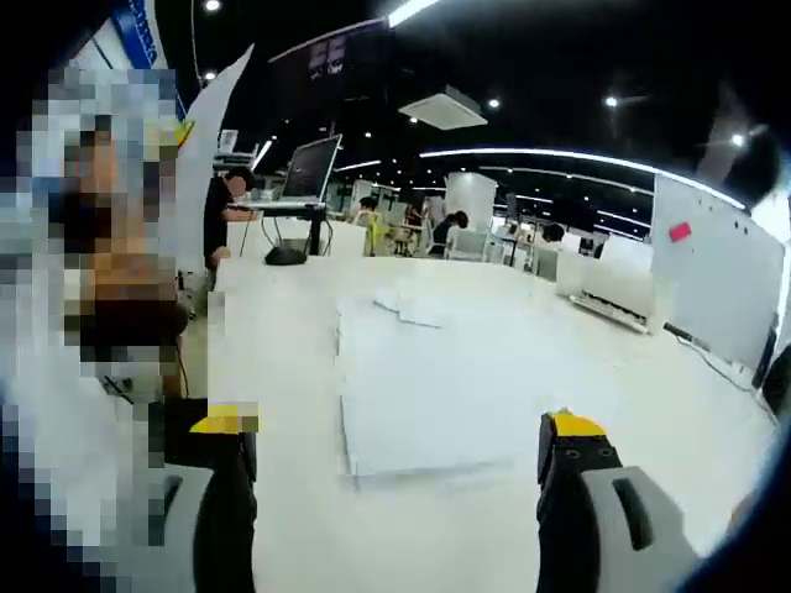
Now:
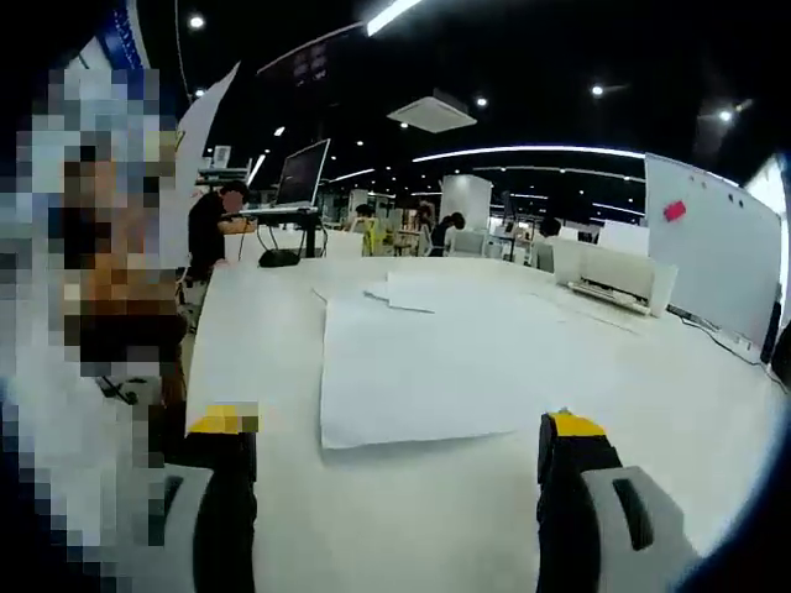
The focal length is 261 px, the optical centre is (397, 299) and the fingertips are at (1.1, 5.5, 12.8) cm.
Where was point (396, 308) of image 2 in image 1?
[406, 321]
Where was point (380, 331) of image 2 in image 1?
[390, 343]
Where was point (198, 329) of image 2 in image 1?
[206, 330]
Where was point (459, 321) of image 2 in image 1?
[467, 338]
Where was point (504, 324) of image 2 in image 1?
[509, 342]
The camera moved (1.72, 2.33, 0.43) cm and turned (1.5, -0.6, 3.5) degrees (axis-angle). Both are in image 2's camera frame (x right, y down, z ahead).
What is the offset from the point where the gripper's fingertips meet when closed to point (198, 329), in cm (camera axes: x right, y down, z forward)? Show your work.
Match in image 1: (206, 330)
Lens distortion: too large to triangulate
Depth by eye ~ 21.3 cm
Right of the camera ~ -20.8 cm
Down from the camera ~ 3.1 cm
From the fingertips = (right, down, depth) - fingertips = (-20.8, 3.1, 21.3) - (1.1, 5.5, 12.8) = (-21.9, -2.4, 8.5) cm
Is that point where the fingertips would close? no
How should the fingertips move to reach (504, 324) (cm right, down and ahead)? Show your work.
Match in image 1: (509, 342)
Lens distortion: too large to triangulate
Depth by eye ~ 31.6 cm
Right of the camera ~ 14.0 cm
Down from the camera ~ 3.2 cm
From the fingertips = (right, down, depth) - fingertips = (14.0, 3.2, 31.6) - (1.1, 5.5, 12.8) = (12.9, -2.3, 18.8) cm
Is that point where the fingertips would close? no
